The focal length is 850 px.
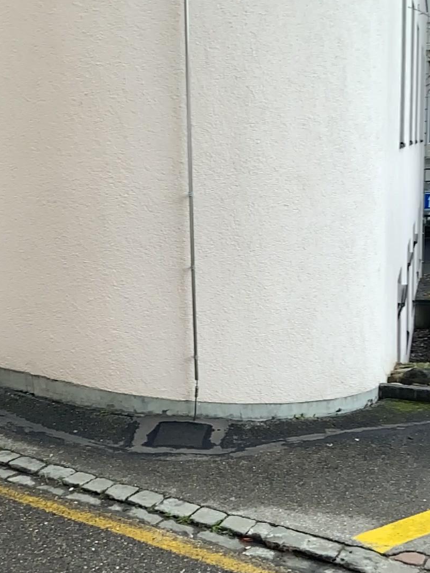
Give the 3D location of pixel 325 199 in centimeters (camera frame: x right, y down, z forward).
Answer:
(64, -51, 500)

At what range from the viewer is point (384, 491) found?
3.97m

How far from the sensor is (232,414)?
4.95 m

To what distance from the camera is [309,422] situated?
4.96 metres

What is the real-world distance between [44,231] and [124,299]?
2.04ft

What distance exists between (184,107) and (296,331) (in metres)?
1.44

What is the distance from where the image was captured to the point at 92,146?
4701 millimetres

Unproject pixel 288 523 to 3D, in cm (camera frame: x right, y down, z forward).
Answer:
(31, 101, 362)

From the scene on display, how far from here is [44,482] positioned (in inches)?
159

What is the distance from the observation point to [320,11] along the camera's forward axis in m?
4.84

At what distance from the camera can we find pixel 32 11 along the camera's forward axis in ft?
15.4

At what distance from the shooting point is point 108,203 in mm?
4731

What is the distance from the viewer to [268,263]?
4.85m

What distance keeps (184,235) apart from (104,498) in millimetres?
1558

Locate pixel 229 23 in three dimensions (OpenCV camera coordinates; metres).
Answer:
(0.07, -1.40, 4.56)
